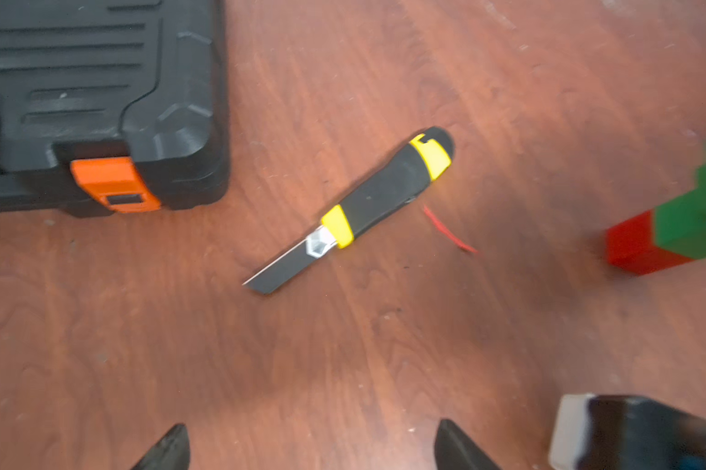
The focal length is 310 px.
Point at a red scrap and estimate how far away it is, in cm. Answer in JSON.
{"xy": [463, 245], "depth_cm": 25.6}
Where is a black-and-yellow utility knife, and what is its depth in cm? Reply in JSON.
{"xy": [420, 160], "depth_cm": 26.2}
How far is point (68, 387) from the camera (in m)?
0.21
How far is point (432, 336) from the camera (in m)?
0.23
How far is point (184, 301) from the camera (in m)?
0.23
